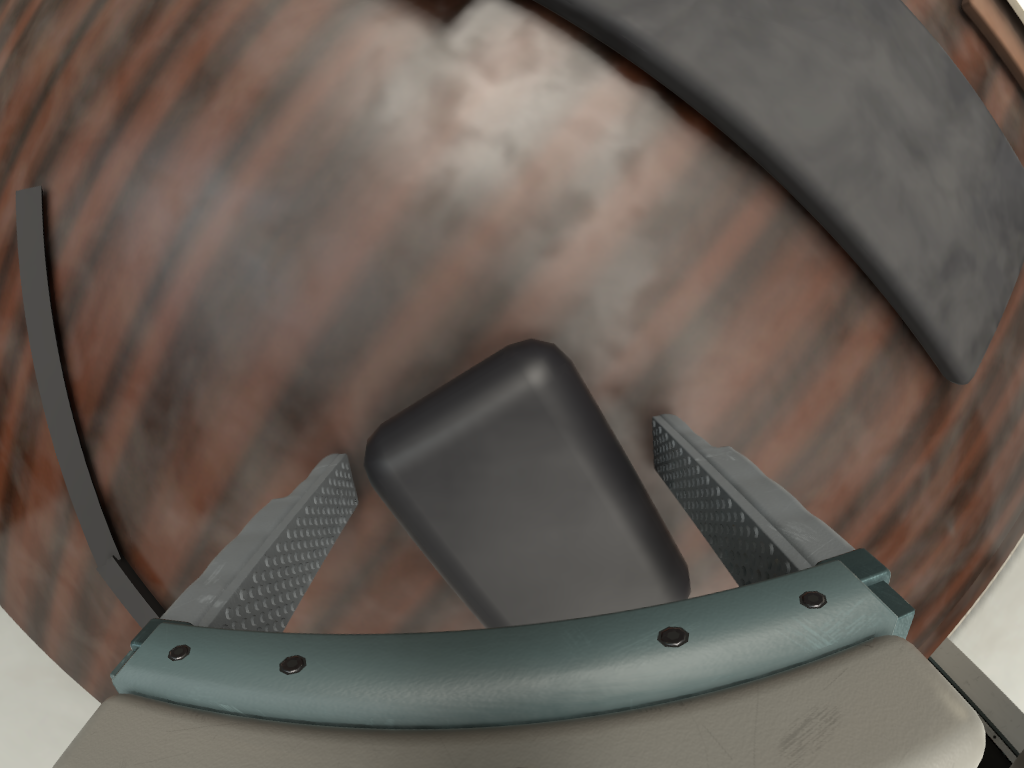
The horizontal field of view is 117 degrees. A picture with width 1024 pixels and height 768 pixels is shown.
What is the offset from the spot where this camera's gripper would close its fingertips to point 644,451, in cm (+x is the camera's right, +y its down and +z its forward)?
(6.1, -0.4, 0.1)

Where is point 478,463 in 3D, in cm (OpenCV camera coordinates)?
(-1.2, 2.7, 17.1)

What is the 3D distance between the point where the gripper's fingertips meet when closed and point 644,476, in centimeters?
6.3

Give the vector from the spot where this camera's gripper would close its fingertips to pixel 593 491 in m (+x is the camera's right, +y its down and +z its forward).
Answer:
(0.034, 0.005, -0.032)

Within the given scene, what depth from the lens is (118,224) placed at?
179 mm

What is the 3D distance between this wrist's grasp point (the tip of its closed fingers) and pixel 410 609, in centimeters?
9.1

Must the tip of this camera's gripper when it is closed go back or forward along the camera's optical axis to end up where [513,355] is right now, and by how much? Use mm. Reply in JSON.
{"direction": "back", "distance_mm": 35}

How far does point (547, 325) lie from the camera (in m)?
0.195

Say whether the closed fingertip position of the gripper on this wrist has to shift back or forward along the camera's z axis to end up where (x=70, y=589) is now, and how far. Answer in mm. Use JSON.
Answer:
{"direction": "forward", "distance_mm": 20}

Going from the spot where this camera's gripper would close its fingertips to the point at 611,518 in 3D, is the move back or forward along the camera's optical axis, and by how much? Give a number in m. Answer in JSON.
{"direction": "back", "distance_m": 0.029}

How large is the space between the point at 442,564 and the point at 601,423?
81 mm

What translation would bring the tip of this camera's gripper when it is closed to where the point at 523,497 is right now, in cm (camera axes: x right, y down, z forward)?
(0.9, 0.7, -3.2)

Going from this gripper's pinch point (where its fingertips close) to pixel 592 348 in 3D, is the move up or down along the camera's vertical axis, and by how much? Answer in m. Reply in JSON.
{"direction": "up", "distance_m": 0.047}

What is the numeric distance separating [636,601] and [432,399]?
11.5 cm

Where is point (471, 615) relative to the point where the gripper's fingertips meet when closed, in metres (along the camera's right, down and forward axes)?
(-0.015, 0.079, 0.019)

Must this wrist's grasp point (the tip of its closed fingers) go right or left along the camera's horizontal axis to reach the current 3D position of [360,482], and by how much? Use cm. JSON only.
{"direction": "left", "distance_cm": 6.1}

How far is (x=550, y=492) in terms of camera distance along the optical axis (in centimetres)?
17.3

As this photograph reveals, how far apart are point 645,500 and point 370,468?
4.10 inches

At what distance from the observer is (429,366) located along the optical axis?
0.647 feet

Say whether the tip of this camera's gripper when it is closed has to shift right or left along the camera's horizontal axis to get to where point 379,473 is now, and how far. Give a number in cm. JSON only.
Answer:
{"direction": "left", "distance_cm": 4.3}
